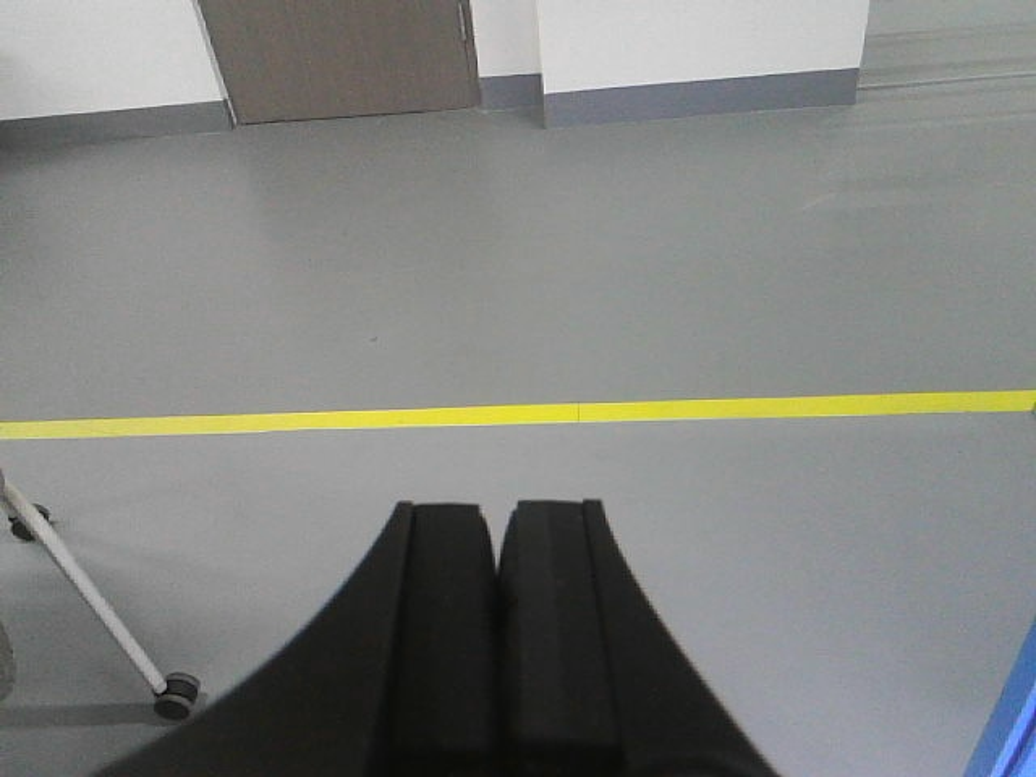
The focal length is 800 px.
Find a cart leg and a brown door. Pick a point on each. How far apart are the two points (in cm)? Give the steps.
Cart leg: pixel (91, 599), depth ≈ 99.8 cm
Brown door: pixel (342, 57), depth ≈ 285.3 cm
Difference in the image plane ≈ 135.4 cm
Depth difference = 285.3 - 99.8 = 185.5 cm
Straight-line distance = sqrt(difference in the image plane^2 + depth difference^2) = sqrt(135.4^2 + 185.5^2) = 229.7 cm
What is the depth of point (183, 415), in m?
1.649
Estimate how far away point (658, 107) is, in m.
2.588
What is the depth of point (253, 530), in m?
1.362
